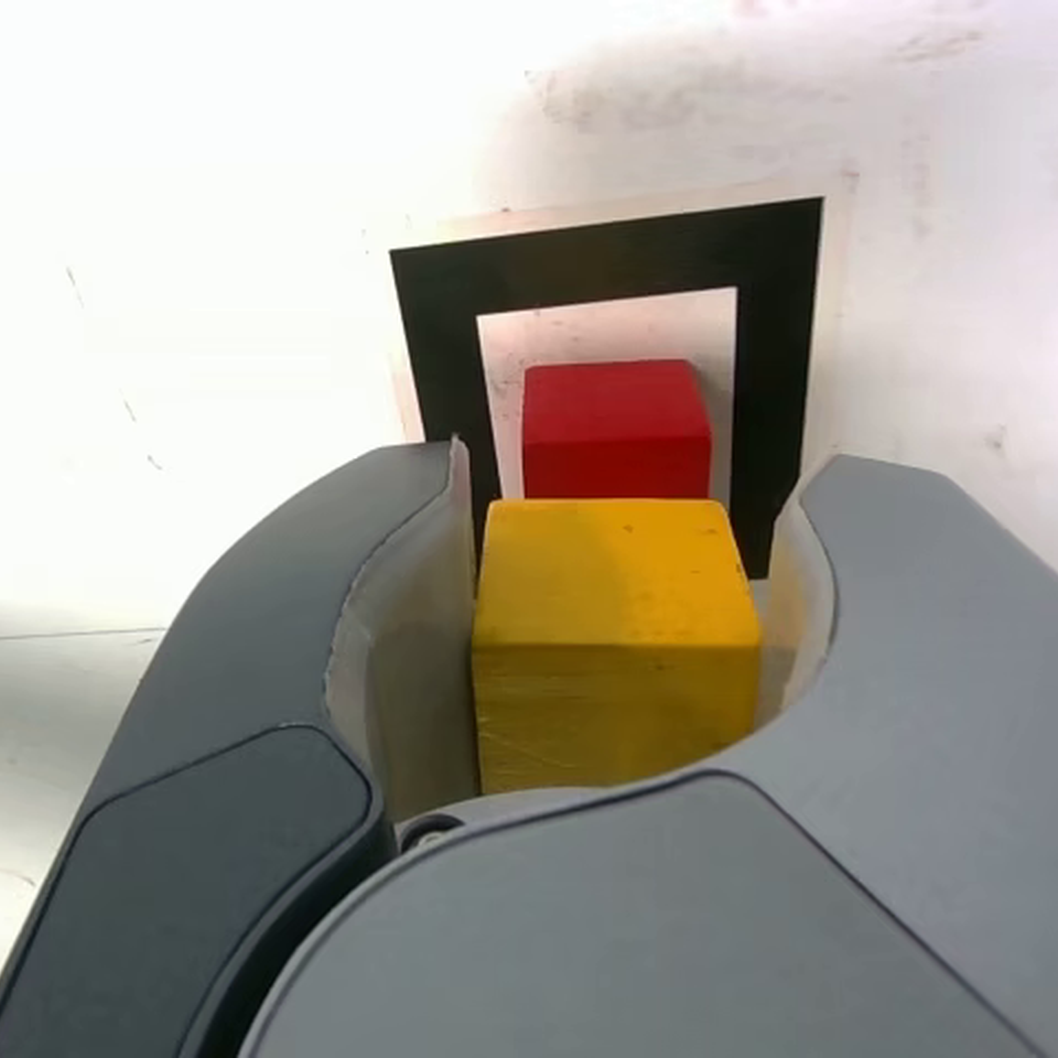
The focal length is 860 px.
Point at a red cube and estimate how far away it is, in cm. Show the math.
Location: (611, 430)
Endpoints: (523, 428), (708, 428)
Span in pixels = 708 - 523 = 185 px
Real span ≈ 4.0 cm
Depth = focal length · real span / span in pixels = 860 · 4.0 / 185 = 18.6 cm
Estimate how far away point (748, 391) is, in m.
0.214
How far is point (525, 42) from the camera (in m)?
0.174
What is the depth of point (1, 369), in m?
0.225
